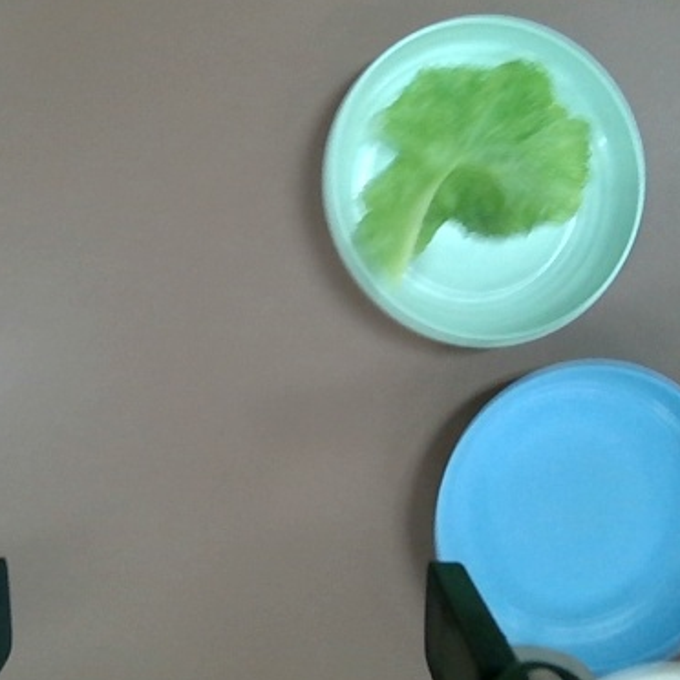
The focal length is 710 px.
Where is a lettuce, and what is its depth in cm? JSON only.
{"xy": [488, 152], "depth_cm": 42.8}
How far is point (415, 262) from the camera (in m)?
0.44
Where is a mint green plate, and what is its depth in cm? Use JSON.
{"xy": [472, 289], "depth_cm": 44.3}
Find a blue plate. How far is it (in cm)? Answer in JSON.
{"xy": [591, 507], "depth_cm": 45.3}
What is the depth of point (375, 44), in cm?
44.7
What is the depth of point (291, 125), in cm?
44.4
